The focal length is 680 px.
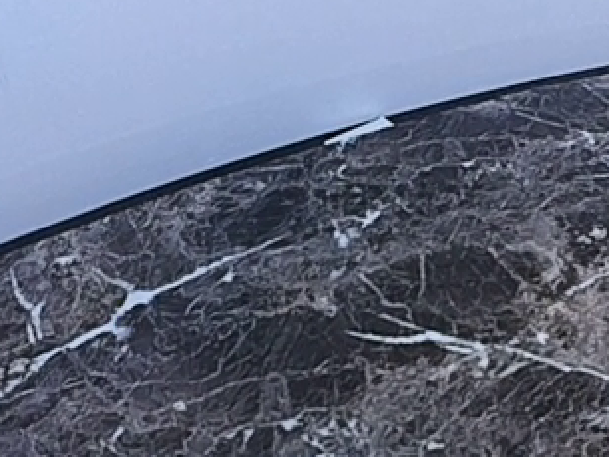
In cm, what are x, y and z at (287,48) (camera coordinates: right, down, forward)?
(-1.4, -13.1, 49.0)

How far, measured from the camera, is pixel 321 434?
340mm

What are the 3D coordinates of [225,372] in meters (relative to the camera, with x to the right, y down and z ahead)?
(-0.044, 0.079, 0.371)

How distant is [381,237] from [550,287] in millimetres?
114

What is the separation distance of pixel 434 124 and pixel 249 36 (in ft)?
0.545

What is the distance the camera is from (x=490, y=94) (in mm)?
580

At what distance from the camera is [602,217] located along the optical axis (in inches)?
17.88

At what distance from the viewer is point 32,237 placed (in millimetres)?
472

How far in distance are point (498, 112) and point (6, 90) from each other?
1.245 ft

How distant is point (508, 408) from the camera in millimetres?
345

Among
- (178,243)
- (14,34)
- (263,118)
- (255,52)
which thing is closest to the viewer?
(14,34)

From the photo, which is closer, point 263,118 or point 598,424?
point 598,424

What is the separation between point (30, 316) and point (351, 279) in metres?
0.203

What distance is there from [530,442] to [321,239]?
0.615ft

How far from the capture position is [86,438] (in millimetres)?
344

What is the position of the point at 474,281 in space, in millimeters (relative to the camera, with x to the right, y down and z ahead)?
(105, 32, 413)

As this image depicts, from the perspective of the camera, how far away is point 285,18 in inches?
18.63

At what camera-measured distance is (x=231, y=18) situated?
0.456 m

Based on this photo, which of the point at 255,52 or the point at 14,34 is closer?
the point at 14,34

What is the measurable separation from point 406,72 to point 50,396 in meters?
0.367

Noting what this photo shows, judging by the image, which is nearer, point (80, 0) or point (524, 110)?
point (80, 0)

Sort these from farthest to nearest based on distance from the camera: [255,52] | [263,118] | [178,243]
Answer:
[263,118] → [255,52] → [178,243]

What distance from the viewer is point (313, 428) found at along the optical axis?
343mm
